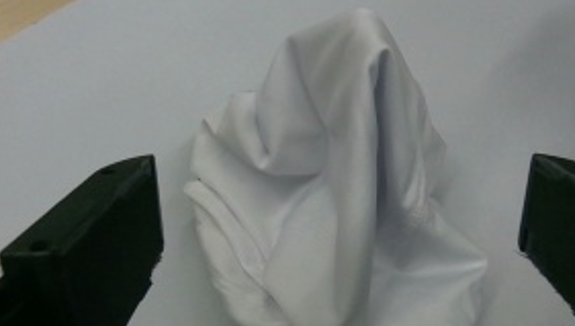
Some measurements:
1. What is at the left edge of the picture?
It is a dark, blocky gripper finger.
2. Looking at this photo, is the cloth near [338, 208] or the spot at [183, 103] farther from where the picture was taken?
The spot at [183, 103].
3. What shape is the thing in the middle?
An irregular, folded heap with a raised peak
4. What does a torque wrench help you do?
It helps you tighten a bolt or nut to a set torque.
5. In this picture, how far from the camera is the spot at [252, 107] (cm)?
Around 21 cm.
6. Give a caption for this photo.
A crumpled, shiny white cloth lies on a pale surface between two dark gripper fingers.
